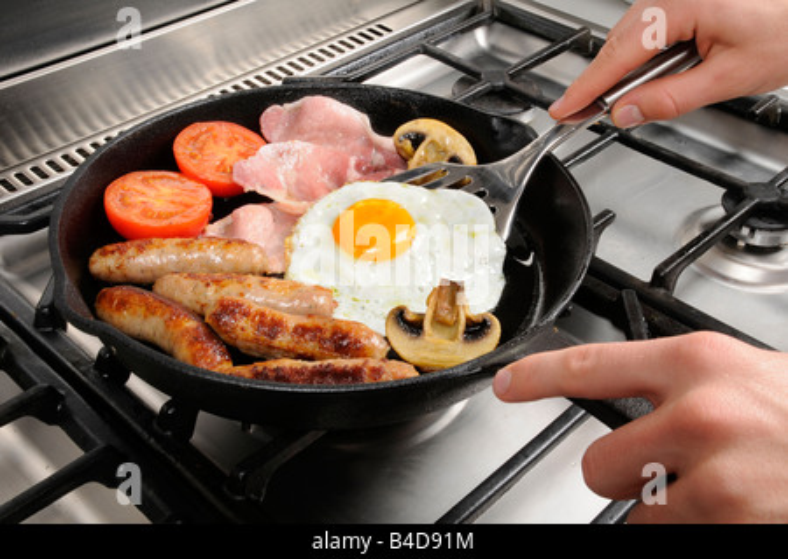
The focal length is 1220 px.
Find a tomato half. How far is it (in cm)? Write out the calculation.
Pixel: (158, 205)
Endpoints: (104, 202), (212, 205)
Span in pixels = sqrt((212 - 104)^2 + (205 - 202)^2) = 108 px
Actual span ≈ 6.1 cm
Depth = focal length * actual span / span in pixels = 1220 * 6.1 / 108 = 68.9 cm
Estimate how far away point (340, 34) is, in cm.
89.0
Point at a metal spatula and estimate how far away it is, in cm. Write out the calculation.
Pixel: (526, 158)
Endpoints: (389, 179), (697, 53)
Span in pixels = sqrt((697 - 389)^2 + (179 - 53)^2) = 333 px
Actual span ≈ 19.1 cm
Depth = focal length * actual span / span in pixels = 1220 * 19.1 / 333 = 70.0 cm
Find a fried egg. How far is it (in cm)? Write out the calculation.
Pixel: (396, 249)
Endpoints: (289, 247), (505, 249)
Span in pixels = sqrt((505 - 289)^2 + (249 - 247)^2) = 216 px
Actual span ≈ 12.2 cm
Depth = focal length * actual span / span in pixels = 1220 * 12.2 / 216 = 68.9 cm
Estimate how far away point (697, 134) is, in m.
0.816
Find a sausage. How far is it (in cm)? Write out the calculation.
Pixel: (326, 370)
Endpoints: (226, 370), (417, 372)
Span in pixels = sqrt((417 - 226)^2 + (372 - 370)^2) = 191 px
Actual span ≈ 9.0 cm
Depth = focal length * actual span / span in pixels = 1220 * 9.0 / 191 = 57.5 cm
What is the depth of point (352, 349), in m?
0.604
